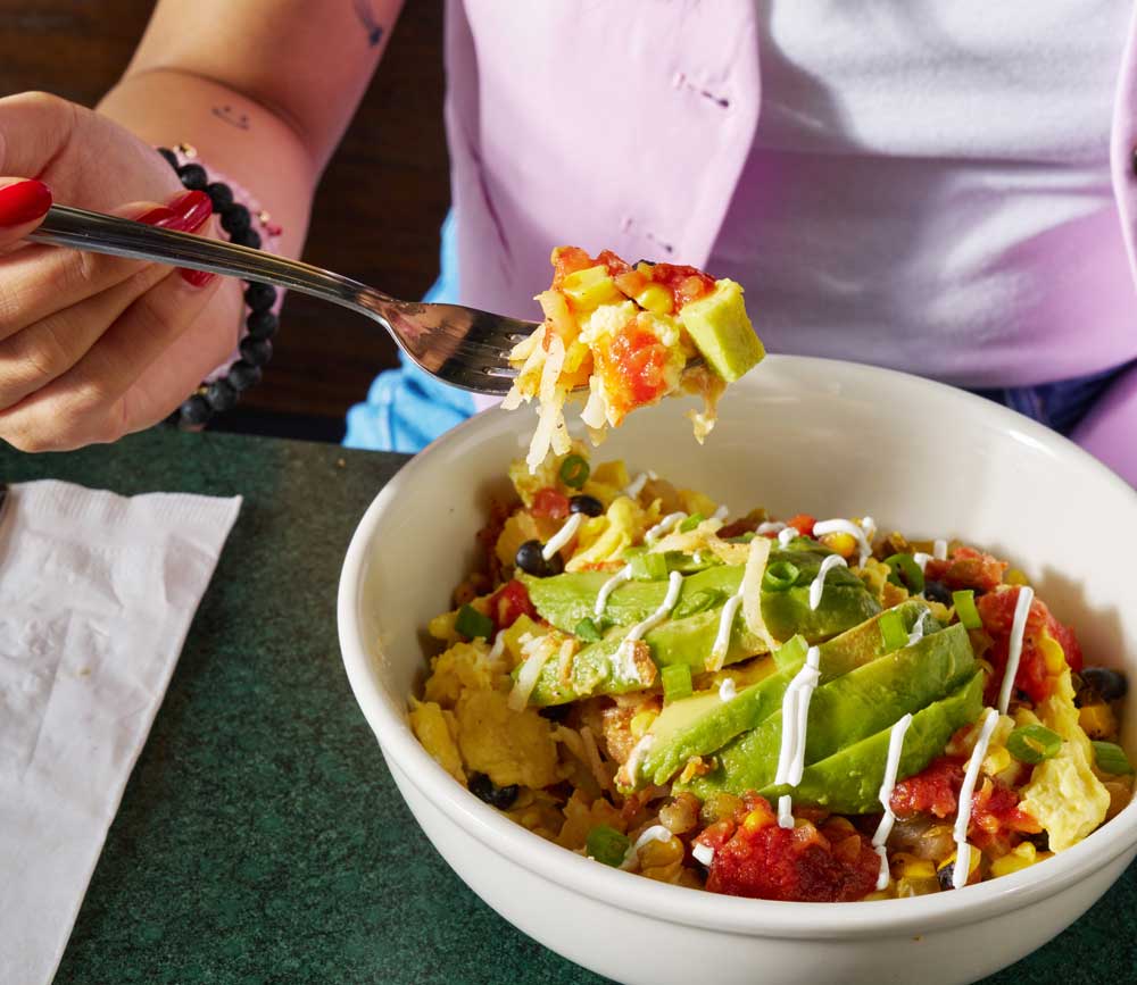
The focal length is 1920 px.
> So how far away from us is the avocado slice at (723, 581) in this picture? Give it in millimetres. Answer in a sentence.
Seen from the camera, the avocado slice at (723, 581) lies at a depth of 419 millimetres.
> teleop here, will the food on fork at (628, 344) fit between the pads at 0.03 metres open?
Nope.
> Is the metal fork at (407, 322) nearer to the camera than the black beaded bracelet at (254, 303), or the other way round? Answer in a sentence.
Of the black beaded bracelet at (254, 303) and the metal fork at (407, 322), the camera is closer to the metal fork.
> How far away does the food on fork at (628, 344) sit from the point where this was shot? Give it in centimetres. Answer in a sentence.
Along the camera's viewing axis, the food on fork at (628, 344) is 40.4 centimetres out.
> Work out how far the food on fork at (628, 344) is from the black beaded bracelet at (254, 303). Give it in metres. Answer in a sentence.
The Euclidean distance from the food on fork at (628, 344) to the black beaded bracelet at (254, 303) measures 0.153 metres.
